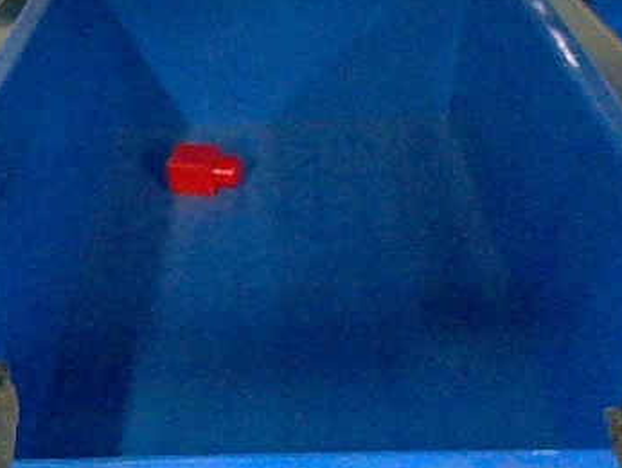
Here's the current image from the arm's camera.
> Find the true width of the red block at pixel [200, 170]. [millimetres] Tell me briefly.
Maybe 64 mm.
